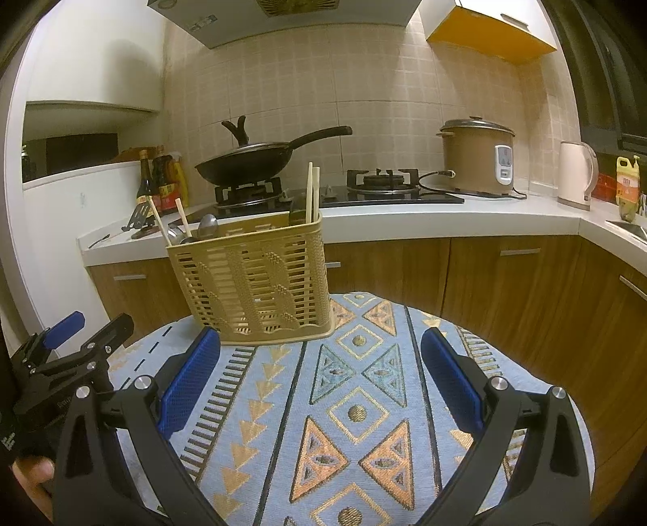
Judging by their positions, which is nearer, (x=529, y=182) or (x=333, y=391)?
(x=333, y=391)

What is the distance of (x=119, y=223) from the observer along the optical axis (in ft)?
2.189

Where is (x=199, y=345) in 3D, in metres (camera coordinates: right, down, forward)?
(-0.051, 0.034, 0.090)

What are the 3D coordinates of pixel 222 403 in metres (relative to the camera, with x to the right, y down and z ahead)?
(-0.104, 0.146, 0.216)

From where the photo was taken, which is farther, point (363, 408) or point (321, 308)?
point (321, 308)

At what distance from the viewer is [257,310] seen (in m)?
0.282

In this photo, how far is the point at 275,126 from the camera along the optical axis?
893mm

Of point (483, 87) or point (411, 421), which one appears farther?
point (483, 87)

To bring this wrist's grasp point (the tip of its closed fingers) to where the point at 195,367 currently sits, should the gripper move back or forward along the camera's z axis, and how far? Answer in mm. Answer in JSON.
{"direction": "back", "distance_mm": 47}

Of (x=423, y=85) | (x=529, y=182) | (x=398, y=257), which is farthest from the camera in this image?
(x=529, y=182)

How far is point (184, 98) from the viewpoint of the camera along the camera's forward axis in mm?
830

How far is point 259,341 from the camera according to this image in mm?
301

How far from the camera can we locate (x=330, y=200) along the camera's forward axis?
55.1 centimetres

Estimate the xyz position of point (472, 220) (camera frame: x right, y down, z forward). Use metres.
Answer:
(0.294, -0.085, 0.419)

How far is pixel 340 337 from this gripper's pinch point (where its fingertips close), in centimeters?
18.1

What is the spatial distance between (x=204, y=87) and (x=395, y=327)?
3.892 feet

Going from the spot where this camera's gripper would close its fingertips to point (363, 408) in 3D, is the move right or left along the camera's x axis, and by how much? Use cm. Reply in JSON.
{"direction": "right", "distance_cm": 3.7}

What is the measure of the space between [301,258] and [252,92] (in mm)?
954

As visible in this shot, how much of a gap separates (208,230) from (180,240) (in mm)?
40

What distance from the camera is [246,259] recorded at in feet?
0.835

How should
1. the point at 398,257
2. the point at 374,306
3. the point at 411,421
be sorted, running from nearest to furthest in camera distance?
1. the point at 411,421
2. the point at 374,306
3. the point at 398,257

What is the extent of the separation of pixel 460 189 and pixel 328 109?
1.945ft

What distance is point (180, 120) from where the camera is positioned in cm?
87.3

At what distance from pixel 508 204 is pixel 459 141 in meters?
0.273

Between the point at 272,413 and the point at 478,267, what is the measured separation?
49.8 cm

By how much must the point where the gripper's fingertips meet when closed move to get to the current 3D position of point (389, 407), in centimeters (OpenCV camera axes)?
(6.1, 9.6, 6.7)

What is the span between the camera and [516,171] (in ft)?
2.880
